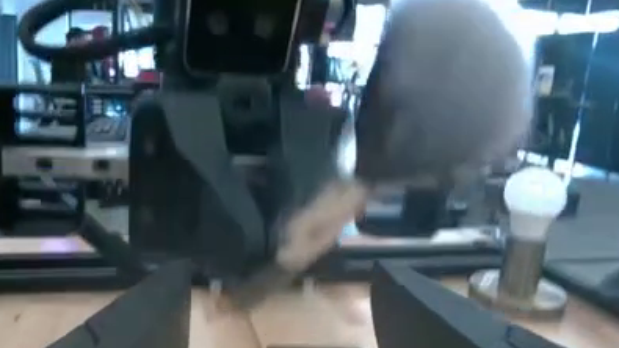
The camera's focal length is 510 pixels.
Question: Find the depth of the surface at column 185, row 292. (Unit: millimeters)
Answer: 87 millimeters

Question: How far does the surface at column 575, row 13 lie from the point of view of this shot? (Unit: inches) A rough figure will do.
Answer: 188 inches

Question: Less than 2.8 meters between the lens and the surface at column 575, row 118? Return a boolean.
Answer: False

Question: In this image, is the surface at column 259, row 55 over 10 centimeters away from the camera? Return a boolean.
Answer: True

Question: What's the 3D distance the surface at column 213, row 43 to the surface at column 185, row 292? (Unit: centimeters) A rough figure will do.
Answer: 13 centimeters

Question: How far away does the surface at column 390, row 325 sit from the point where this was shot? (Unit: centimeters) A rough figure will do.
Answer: 10 centimeters

